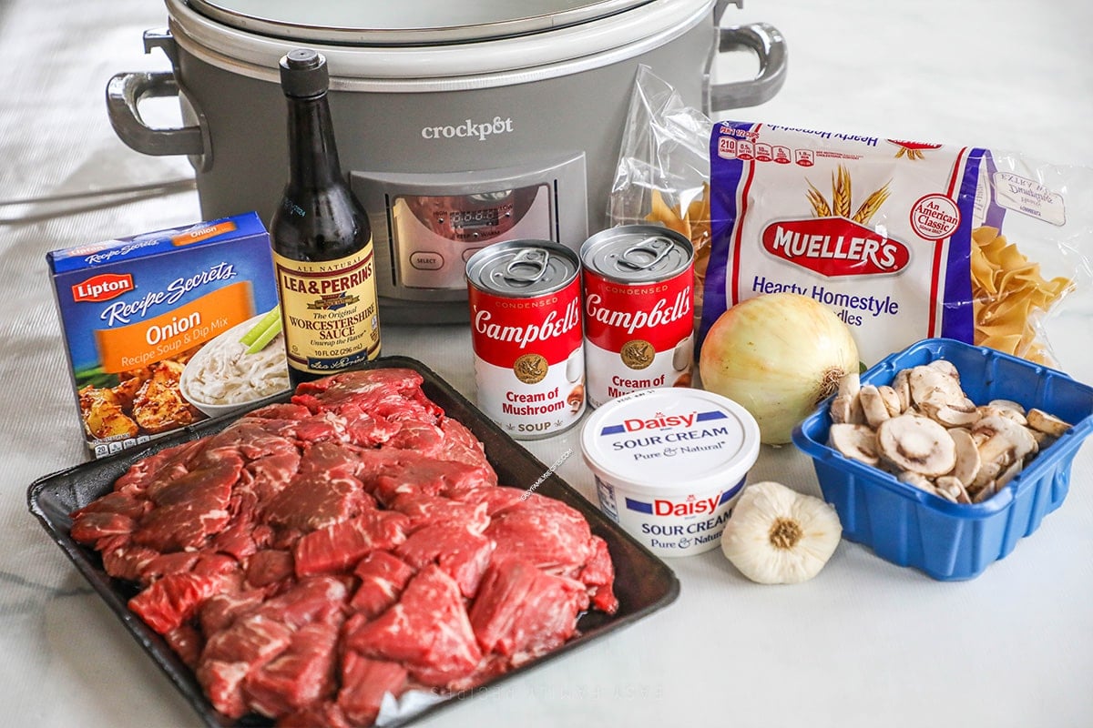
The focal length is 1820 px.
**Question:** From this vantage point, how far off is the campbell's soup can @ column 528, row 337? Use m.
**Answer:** 1.04 m.

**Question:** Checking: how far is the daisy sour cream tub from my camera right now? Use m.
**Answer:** 0.98 m.

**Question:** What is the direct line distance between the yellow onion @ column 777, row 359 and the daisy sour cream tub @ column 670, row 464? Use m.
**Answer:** 0.11 m.

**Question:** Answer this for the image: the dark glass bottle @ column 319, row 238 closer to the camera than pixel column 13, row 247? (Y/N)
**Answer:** Y.

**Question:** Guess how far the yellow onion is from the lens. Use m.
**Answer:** 1.04 m.

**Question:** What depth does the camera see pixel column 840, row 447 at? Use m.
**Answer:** 0.97 m.

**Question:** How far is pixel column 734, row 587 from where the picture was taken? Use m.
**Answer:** 0.98 m.

